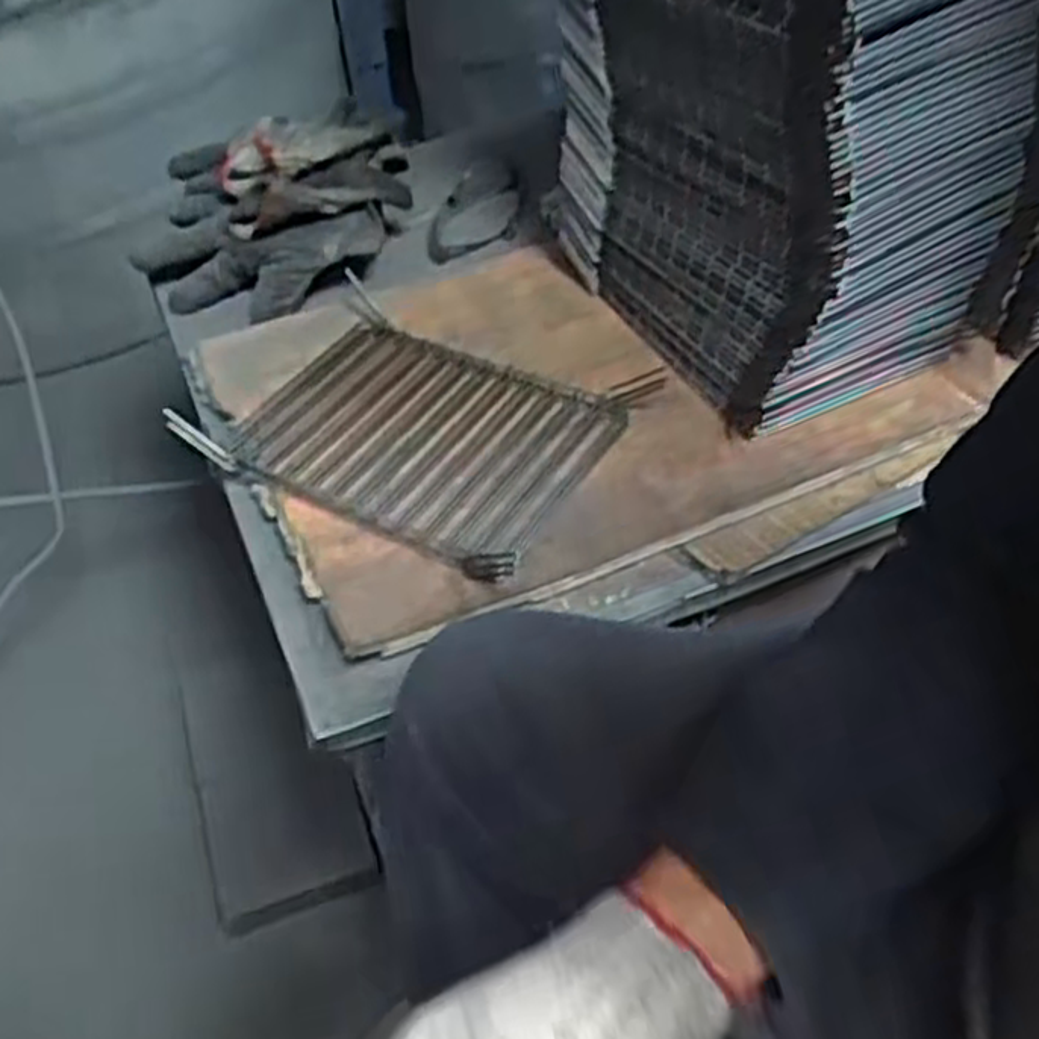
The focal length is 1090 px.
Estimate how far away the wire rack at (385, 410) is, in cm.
81.3
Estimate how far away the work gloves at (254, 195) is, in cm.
97.8
